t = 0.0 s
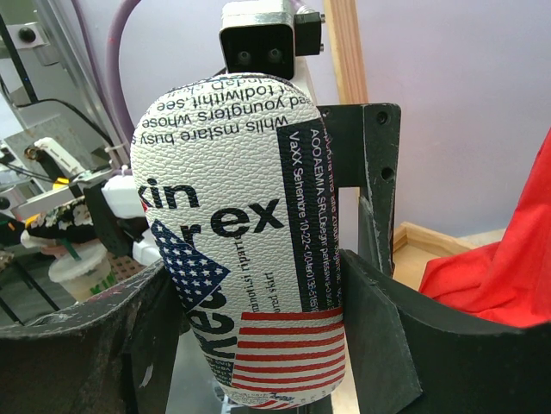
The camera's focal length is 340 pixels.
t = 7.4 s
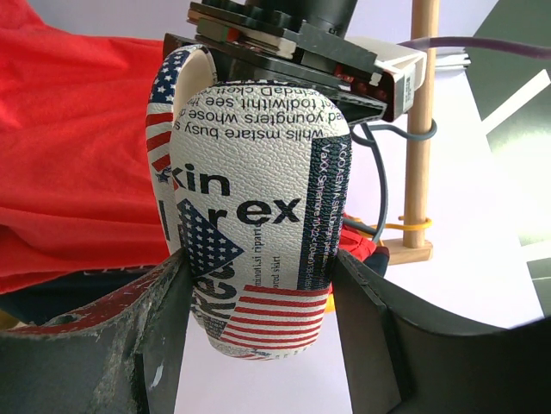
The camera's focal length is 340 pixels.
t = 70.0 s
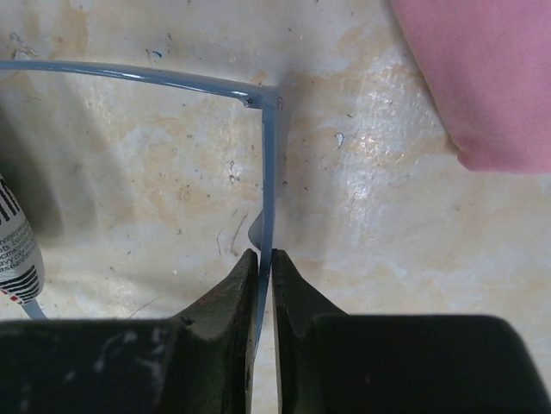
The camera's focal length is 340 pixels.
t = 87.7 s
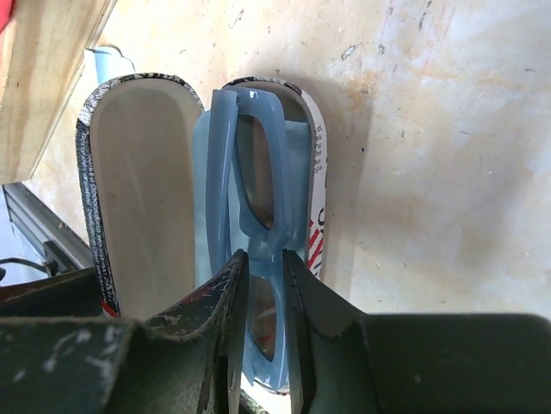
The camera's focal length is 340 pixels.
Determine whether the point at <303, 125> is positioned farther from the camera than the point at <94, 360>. Yes.
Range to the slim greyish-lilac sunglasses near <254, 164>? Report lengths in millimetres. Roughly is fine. I'd estimate 141 millimeters.
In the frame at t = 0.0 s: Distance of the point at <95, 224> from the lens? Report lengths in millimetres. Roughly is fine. Looks like 499 millimeters.
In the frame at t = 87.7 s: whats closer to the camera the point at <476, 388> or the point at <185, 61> The point at <476, 388> is nearer the lens.
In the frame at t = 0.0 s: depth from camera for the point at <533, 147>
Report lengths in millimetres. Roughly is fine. 663 millimeters.
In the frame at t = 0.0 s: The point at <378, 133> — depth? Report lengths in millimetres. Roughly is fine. 188 millimeters from the camera.
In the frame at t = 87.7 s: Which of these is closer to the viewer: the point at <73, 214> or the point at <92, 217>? The point at <92, 217> is nearer the lens.
